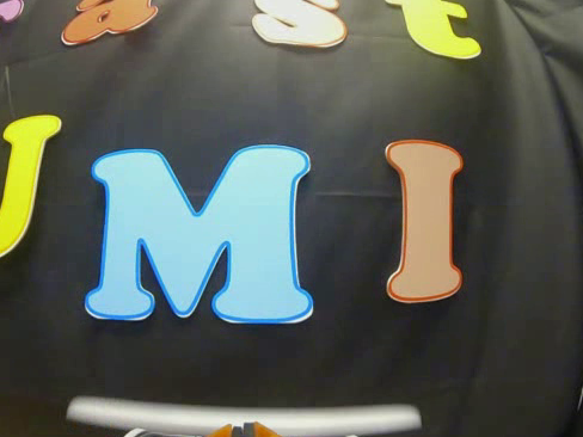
Operator: How far away from the viewer does point (x=87, y=221) sit (centimeters)?
Robot: 53.9 cm.
Operator: How far away from the viewer does point (x=327, y=294) sit (centimeters)?
Robot: 56.3 cm.
Operator: How far away from the viewer does point (x=63, y=354) sit (centimeters)?
Robot: 50.0 cm.
Operator: How far away from the viewer does point (x=287, y=248) sit (centimeters)?
Robot: 54.9 cm.
Operator: How far away from the viewer does point (x=117, y=121) sit (centimeters)?
Robot: 58.0 cm.
Operator: How far away from the viewer does point (x=550, y=340) sit (centimeters)?
Robot: 58.4 cm.
